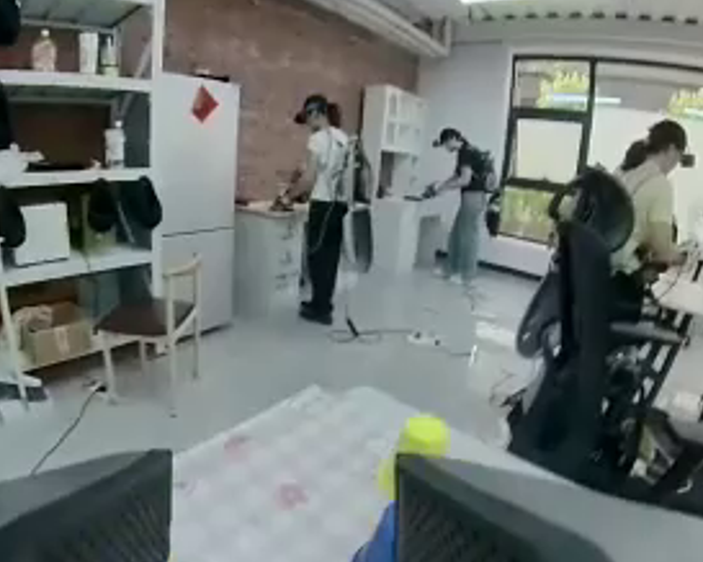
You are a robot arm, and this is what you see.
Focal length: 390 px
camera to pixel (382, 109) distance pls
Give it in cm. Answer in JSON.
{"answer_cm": 374.6}
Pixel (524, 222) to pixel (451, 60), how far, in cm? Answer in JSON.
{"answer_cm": 210.1}
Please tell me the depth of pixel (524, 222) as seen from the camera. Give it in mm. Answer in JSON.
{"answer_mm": 4552}
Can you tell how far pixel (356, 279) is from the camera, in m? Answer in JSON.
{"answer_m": 3.737}
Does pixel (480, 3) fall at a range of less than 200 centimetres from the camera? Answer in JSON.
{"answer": false}
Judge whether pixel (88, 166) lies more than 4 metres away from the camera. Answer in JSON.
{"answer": false}
